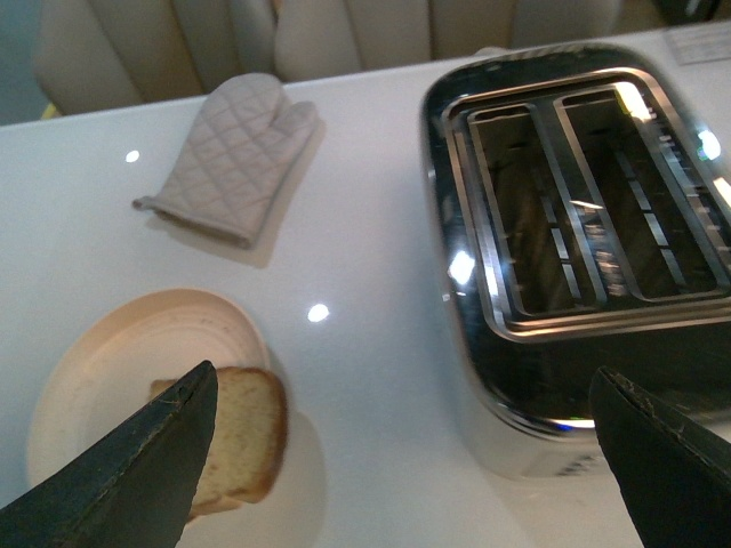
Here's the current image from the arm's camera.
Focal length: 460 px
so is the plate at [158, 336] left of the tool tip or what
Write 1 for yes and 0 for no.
1
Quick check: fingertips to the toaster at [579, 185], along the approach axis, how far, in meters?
About 0.158m.
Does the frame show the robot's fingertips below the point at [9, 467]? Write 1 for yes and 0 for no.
0.
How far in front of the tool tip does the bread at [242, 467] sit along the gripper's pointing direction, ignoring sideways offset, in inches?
5.2in ahead.
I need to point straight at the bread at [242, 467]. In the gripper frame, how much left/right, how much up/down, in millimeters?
Move 95mm left and 204mm down.
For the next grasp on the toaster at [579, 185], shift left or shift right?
Right!
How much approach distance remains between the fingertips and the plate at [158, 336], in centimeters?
27.6cm more.
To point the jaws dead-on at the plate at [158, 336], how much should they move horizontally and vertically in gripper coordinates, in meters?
It's 0.210m left and 0.198m down.
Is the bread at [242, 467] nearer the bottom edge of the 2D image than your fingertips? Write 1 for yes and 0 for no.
1.
